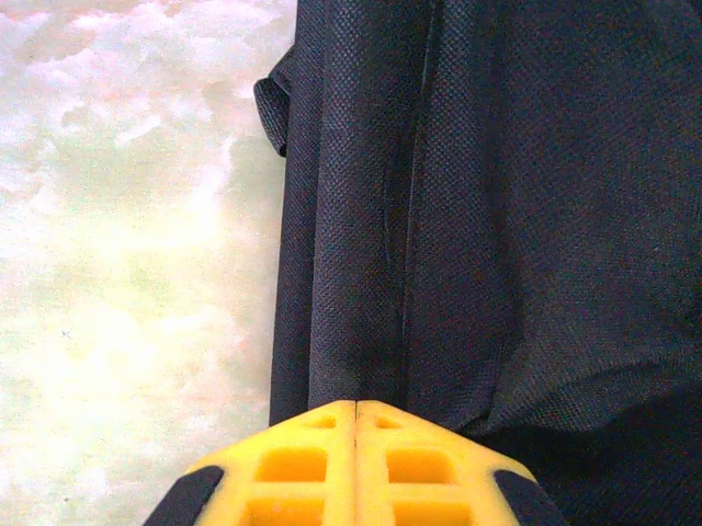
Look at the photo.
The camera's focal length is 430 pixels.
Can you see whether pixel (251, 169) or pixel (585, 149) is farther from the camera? pixel (251, 169)
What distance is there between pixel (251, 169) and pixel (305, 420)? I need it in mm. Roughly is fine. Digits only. 125
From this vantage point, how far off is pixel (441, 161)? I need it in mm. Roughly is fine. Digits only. 116
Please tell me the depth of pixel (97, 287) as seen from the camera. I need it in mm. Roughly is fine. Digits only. 172
